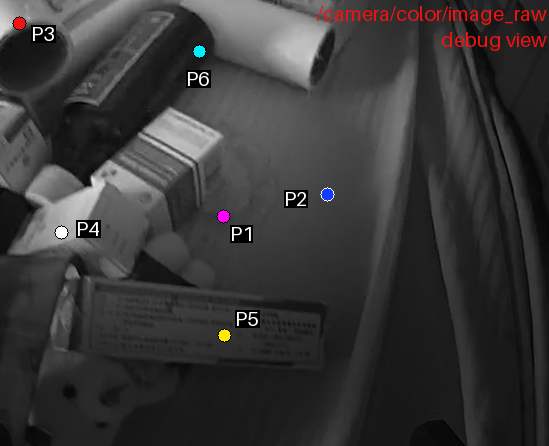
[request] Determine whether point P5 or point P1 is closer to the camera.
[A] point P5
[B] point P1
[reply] [A]
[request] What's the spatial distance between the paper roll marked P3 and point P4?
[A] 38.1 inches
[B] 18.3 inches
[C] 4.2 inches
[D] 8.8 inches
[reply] [C]
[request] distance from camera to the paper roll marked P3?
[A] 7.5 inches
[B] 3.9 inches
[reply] [A]
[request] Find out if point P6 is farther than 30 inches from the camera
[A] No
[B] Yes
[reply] [A]
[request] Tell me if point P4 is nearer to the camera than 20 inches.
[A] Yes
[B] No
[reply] [A]
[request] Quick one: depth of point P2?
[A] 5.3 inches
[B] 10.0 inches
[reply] [B]
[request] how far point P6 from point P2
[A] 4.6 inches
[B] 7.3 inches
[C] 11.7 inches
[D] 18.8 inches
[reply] [A]
